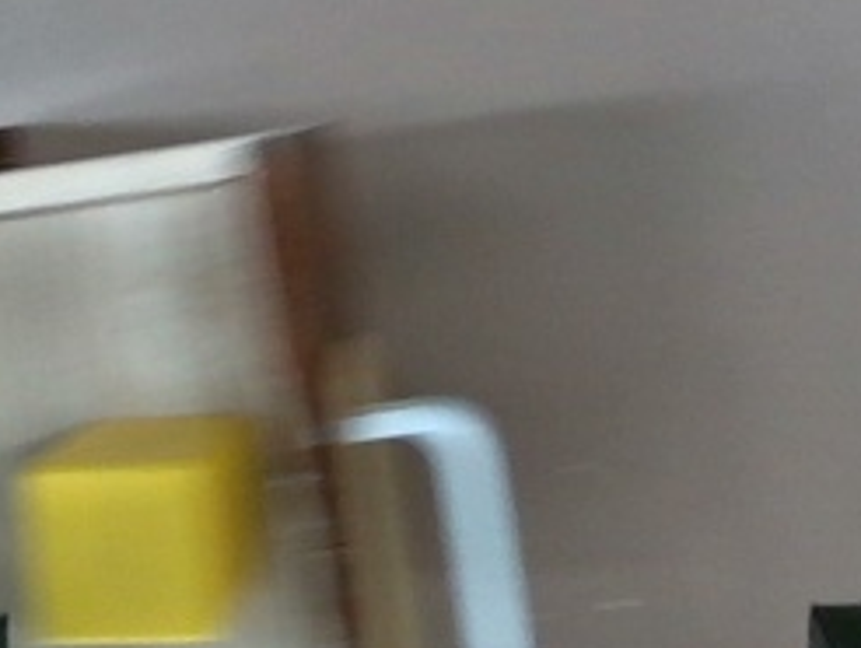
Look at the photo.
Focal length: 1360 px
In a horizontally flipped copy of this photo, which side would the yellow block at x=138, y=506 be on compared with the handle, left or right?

Right.

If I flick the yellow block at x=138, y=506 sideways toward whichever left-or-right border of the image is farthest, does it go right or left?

Right.

